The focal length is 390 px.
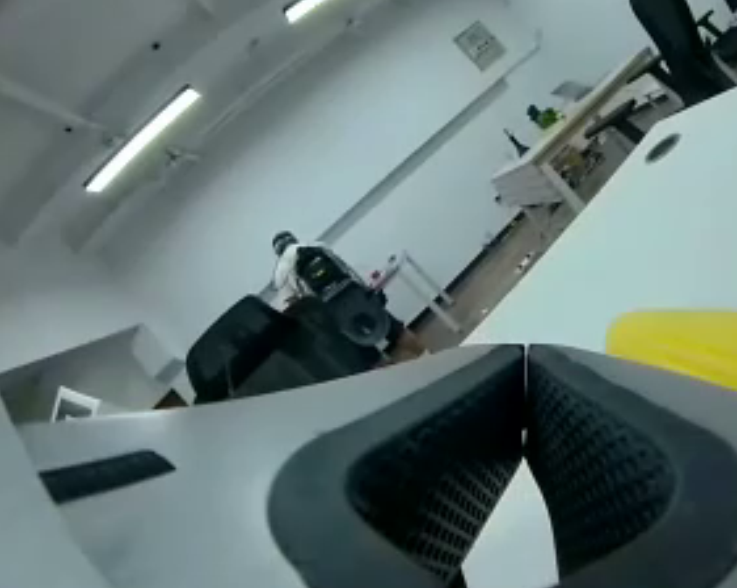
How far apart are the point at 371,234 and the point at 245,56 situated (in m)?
2.332

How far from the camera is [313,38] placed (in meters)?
3.931

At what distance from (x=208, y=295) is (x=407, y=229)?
240.2 centimetres

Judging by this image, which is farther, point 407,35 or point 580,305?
point 407,35

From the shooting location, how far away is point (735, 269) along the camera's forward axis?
0.200 metres

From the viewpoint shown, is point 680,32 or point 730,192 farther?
point 680,32

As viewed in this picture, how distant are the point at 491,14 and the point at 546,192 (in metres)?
3.567

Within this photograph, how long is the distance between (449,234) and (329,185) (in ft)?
4.822

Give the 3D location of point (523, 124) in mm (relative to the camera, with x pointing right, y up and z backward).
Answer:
(1757, 1957, -4149)

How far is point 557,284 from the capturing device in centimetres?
46.3

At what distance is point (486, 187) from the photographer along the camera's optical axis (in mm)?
4350

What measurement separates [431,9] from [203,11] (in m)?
2.626

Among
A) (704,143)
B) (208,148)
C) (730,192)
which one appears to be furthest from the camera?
(208,148)

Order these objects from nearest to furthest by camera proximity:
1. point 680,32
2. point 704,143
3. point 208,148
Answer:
point 704,143 < point 680,32 < point 208,148

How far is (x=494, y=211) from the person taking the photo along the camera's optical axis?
438.5 centimetres

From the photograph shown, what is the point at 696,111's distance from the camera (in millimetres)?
402

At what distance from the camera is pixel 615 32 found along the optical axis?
106.37 inches

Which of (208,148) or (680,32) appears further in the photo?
(208,148)

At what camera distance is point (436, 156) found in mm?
4339

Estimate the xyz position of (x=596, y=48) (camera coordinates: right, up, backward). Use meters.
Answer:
(2.288, 2.515, -3.117)

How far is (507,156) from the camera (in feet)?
13.926

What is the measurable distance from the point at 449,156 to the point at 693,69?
11.804 feet

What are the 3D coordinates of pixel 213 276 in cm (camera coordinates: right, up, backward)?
(-175.9, 13.5, -484.6)
